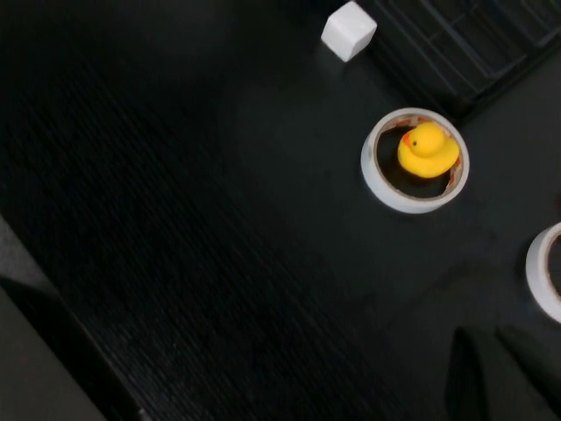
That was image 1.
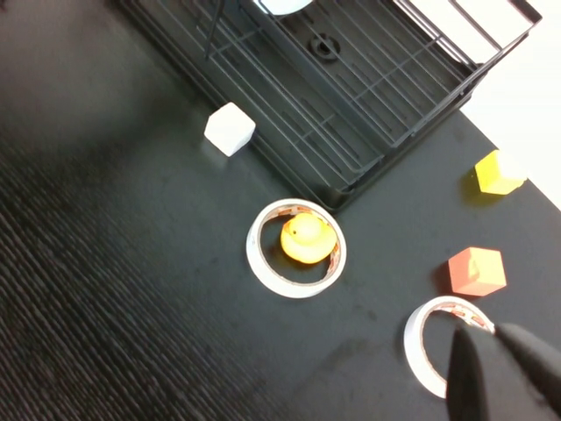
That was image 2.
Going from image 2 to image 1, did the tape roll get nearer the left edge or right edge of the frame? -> Right edge.
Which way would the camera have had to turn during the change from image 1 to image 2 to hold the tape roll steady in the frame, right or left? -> Left.
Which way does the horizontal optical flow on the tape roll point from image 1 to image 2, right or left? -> Left.
